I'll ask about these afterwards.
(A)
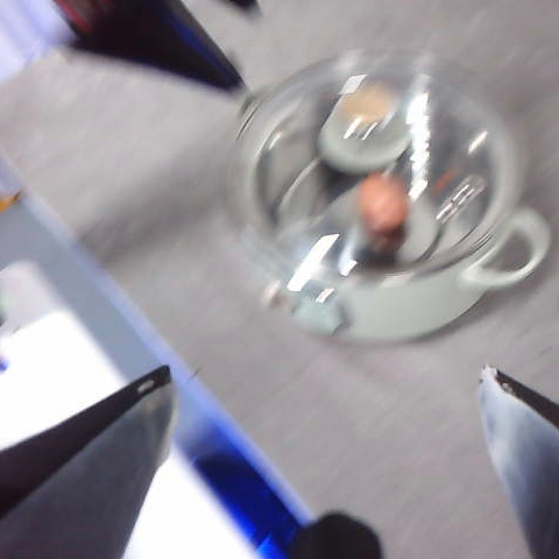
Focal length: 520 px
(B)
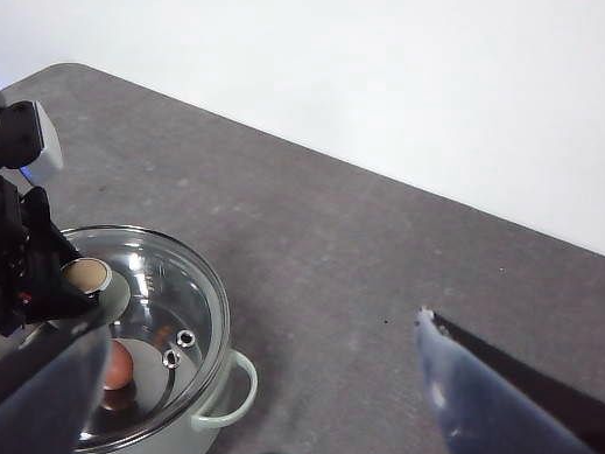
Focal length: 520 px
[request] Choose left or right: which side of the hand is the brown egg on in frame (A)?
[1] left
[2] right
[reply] [2] right
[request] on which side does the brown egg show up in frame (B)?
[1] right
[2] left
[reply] [2] left
